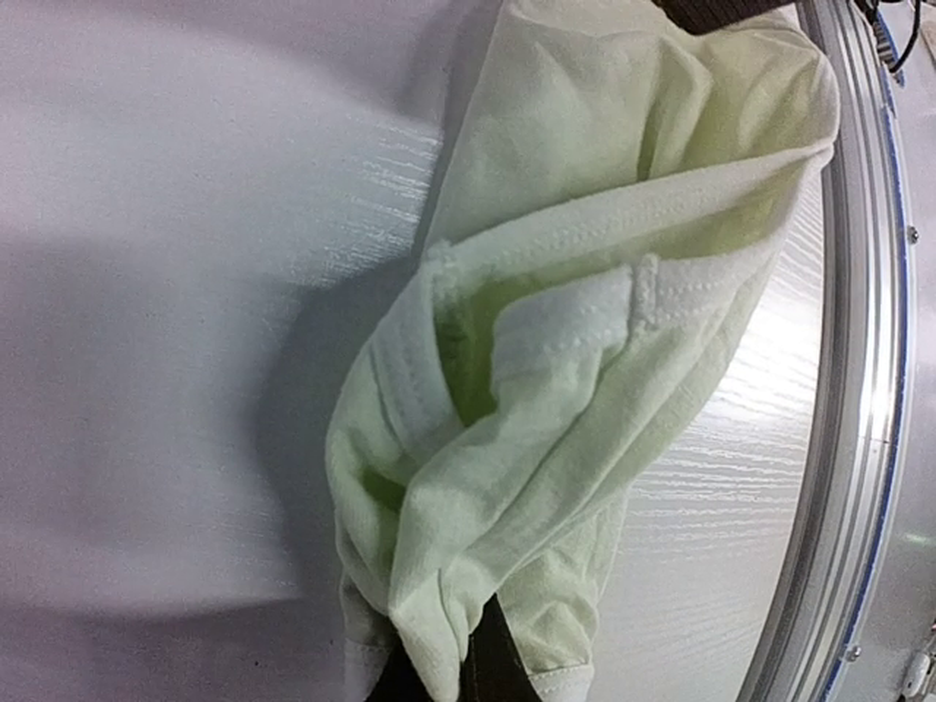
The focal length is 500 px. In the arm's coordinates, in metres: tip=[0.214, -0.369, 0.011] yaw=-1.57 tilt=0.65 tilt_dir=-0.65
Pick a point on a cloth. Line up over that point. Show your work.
Cloth: pixel (635, 154)
Where the gripper would land: (442, 589)
Offset right in the picture ~ 0.044 m
Offset up in the picture ~ 0.098 m
Picture right, in the arm's axes = (cos(yaw), sin(yaw)) = (cos(-1.57), sin(-1.57)) = (0.001, -1.000)
Picture up, in the arm's axes = (-sin(yaw), cos(yaw)) = (1.000, 0.001)
Move = offset right * picture right + offset up * picture up = 0.044 * (0.001, -1.000) + 0.098 * (1.000, 0.001) = (0.098, -0.044) m
Goal = tip + move = (0.214, -0.369) + (0.098, -0.044) = (0.312, -0.413) m
Distance to move = sqrt(0.098**2 + (-0.044)**2) = 0.107 m
Already lined up (within 0.02 m)? 0.107 >= 0.02, so no
